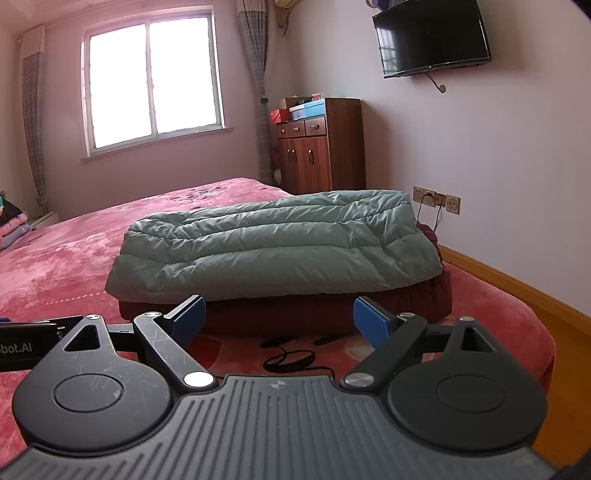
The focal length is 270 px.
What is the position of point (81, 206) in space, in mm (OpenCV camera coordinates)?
(-1876, -316, 1865)

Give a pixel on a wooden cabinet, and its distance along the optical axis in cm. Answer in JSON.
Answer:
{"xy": [320, 147], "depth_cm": 167.4}

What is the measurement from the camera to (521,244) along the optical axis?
2.725 ft

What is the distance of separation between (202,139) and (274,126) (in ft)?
2.11

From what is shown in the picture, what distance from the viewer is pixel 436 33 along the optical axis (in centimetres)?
75.5

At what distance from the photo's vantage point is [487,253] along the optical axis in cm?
102.3

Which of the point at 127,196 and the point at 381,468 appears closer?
the point at 381,468

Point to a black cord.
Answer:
(292,360)

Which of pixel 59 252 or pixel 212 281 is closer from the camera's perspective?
pixel 212 281

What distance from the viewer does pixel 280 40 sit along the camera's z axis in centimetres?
201.7

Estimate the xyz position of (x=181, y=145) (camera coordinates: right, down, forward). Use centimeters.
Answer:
(-96.8, -84.6, 213.5)

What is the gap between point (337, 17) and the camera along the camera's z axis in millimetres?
1368

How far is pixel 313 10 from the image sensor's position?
1.55m

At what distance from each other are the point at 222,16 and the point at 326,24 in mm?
1071

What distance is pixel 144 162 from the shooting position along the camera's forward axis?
203.9 centimetres

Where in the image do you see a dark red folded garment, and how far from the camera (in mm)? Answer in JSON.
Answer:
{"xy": [325, 310], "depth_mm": 259}

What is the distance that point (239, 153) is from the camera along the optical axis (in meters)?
2.36

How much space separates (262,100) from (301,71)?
0.44m

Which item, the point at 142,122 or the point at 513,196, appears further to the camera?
the point at 142,122

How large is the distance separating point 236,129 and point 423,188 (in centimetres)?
171.2
